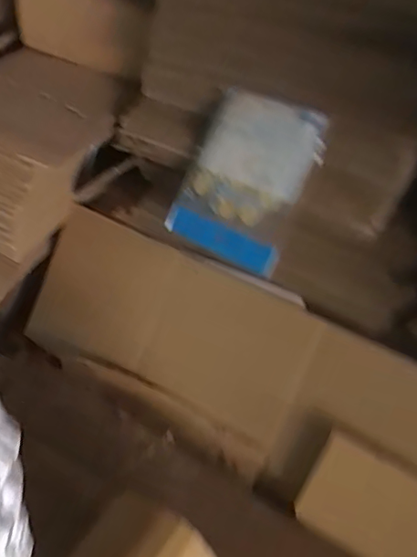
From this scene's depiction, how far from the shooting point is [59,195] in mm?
712

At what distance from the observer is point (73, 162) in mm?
676

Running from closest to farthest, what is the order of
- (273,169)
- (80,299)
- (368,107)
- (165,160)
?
(368,107)
(273,169)
(165,160)
(80,299)

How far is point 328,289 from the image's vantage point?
0.622m

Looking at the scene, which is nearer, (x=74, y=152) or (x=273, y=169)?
(x=273, y=169)

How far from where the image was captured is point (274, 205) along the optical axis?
1.869ft

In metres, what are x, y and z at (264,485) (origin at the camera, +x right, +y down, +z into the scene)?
(0.059, 0.222, 0.586)

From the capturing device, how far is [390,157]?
531mm

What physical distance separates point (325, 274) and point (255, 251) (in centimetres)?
9.2

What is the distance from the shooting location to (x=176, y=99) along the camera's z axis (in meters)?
0.650

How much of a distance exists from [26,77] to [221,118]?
13.78 inches

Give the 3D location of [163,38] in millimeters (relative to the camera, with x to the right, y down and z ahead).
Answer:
(-57, -299, 676)

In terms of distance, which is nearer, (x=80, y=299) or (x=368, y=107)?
(x=368, y=107)

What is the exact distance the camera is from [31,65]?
2.679ft

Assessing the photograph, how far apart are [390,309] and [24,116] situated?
0.524 meters

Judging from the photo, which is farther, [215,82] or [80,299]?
[80,299]

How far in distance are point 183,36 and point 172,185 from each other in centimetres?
17.6

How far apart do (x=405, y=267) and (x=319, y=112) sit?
17.9 centimetres

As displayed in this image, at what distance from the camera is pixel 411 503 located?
1.732 ft

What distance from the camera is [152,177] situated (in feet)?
2.286

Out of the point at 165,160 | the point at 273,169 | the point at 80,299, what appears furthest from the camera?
the point at 80,299

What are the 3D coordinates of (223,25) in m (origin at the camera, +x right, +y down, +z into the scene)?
(0.015, -0.278, 0.600)

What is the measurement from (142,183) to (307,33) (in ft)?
1.089
